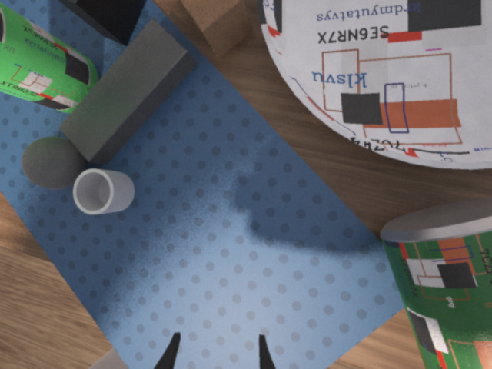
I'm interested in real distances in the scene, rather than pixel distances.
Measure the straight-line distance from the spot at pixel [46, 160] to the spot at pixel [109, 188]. About 2 inches.
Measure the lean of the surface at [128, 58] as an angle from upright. About 90°.
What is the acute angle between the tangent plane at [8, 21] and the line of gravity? About 1°.
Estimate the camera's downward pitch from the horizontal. About 79°.
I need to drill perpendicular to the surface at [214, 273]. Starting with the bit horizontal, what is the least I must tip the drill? About 90°.
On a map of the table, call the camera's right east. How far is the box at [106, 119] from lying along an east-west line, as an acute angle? About 45°.
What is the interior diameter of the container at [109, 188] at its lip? About 1 inch.
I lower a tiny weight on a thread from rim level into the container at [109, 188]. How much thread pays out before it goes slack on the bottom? About 1 inch.
